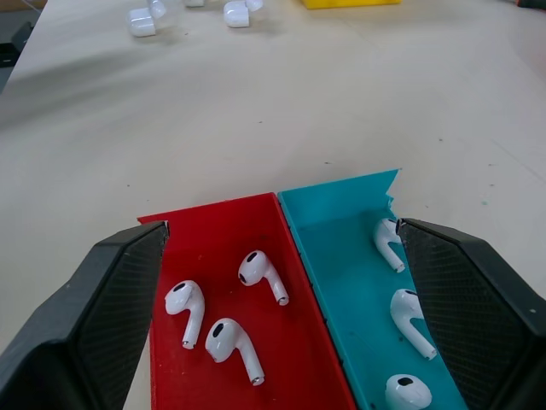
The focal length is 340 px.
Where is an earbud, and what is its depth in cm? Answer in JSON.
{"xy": [226, 336], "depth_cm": 15.3}
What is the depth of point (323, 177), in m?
0.248
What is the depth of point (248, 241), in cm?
20.2
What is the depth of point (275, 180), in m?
0.245
